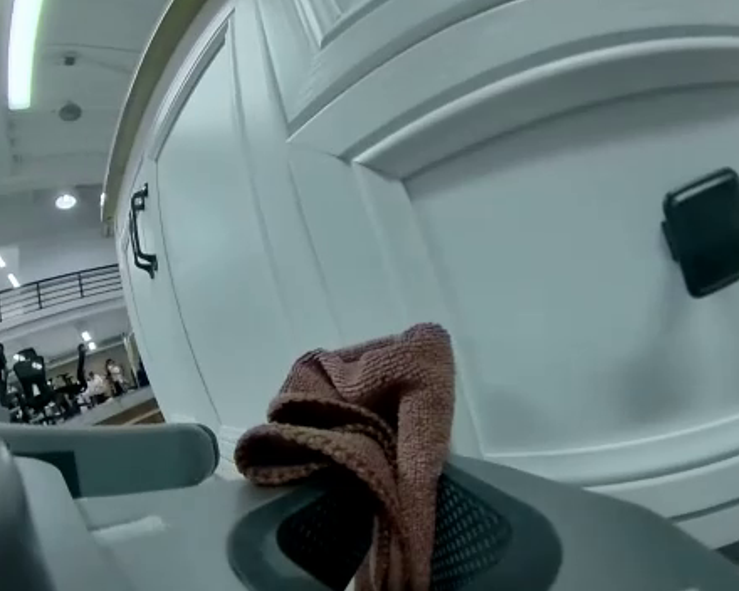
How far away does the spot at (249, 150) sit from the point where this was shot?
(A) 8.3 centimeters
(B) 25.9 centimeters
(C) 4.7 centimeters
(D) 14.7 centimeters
(D) 14.7 centimeters
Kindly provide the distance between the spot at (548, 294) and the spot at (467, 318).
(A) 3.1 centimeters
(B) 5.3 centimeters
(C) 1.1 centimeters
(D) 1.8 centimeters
(A) 3.1 centimeters
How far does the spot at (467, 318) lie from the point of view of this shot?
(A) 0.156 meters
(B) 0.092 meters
(B) 0.092 meters
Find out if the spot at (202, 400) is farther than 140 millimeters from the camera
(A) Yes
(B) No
(A) Yes
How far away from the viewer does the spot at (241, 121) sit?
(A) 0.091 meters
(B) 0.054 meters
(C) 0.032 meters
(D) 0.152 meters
(D) 0.152 meters
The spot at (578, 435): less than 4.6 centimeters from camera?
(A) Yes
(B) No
(B) No
